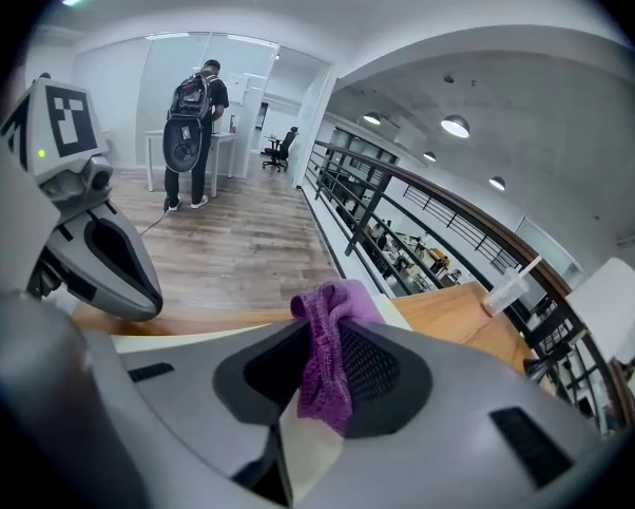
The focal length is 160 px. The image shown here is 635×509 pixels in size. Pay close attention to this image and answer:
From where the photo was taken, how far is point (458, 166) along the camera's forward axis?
4013mm

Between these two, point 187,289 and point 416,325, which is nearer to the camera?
point 416,325

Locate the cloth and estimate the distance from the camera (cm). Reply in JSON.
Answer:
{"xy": [328, 358], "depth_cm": 9.9}

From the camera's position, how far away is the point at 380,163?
1.150m

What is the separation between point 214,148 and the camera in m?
1.475

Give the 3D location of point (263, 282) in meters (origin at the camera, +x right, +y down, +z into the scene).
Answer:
(-0.406, 0.211, 1.162)

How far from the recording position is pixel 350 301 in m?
0.106

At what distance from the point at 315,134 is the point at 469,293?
3154 millimetres

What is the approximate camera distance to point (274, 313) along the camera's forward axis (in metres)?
0.200

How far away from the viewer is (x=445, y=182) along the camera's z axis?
4.587m

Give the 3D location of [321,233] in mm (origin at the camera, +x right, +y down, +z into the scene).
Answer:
(45, -253, 1944)

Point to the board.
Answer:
[302,459]

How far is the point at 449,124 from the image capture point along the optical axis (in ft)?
5.365

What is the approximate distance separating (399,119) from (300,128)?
3.684 meters

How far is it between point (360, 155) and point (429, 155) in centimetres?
556.5

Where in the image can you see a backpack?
[191, 116]

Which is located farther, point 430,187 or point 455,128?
point 455,128

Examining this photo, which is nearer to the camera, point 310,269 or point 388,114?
point 310,269

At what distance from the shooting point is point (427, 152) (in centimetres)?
448.9

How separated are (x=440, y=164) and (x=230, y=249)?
24.261ft
